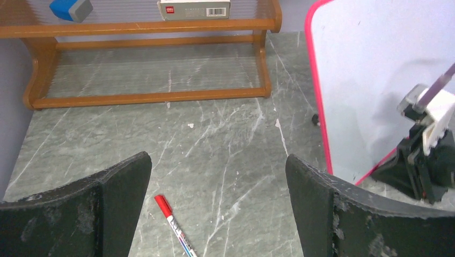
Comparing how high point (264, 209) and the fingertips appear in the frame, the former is lower.
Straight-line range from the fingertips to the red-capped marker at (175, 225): 270 millimeters.
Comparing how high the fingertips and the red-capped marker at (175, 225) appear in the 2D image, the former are higher.
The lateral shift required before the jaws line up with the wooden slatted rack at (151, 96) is 157 millimeters left.
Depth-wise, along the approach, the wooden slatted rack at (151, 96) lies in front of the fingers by 281 millimeters.
